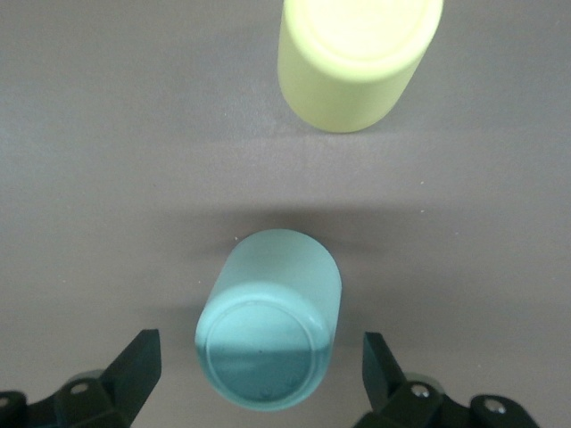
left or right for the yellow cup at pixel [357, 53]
Hmm, right.

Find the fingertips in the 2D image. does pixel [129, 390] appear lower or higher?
In the 2D image, pixel [129, 390] appears lower than the fingertips.

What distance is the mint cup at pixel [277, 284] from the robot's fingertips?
Around 43 mm to the mint cup at pixel [277, 284].

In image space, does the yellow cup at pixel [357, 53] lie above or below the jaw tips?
In the camera image, the yellow cup at pixel [357, 53] is above the jaw tips.

